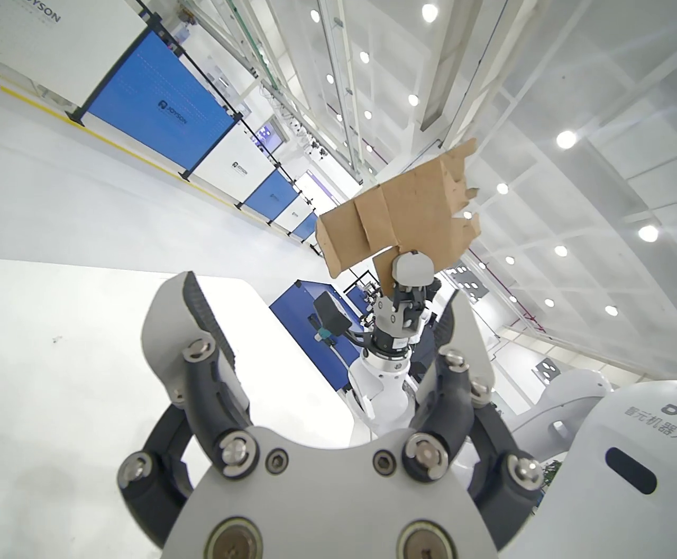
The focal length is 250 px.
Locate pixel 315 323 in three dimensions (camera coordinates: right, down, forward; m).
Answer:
(-0.050, 0.132, 0.903)

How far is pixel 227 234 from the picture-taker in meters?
3.21

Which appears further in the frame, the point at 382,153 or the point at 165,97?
the point at 382,153

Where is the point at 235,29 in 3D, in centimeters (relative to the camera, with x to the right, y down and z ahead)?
(-172.4, -467.6, 428.8)

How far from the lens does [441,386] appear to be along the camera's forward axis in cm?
7.8

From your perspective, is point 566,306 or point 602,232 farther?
point 566,306

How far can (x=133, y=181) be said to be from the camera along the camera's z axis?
2.17 meters

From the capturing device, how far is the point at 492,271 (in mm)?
6308

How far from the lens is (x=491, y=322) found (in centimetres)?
636.8

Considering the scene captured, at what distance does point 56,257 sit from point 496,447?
1690mm

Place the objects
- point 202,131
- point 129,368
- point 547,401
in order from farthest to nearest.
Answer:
point 202,131
point 547,401
point 129,368

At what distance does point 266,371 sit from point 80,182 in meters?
2.00

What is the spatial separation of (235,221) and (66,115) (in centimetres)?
217.4

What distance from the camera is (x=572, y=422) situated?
407 millimetres

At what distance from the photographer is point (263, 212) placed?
203.65 inches

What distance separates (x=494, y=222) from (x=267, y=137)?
5.11 m

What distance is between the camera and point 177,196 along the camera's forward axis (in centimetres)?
276.9

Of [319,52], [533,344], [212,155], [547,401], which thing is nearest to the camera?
[547,401]

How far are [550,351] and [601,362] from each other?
36.88 inches

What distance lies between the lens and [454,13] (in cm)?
253.7

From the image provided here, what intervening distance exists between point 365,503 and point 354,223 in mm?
279

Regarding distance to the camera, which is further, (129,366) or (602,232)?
(602,232)

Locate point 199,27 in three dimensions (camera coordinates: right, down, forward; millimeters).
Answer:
(-2163, -4285, 3843)
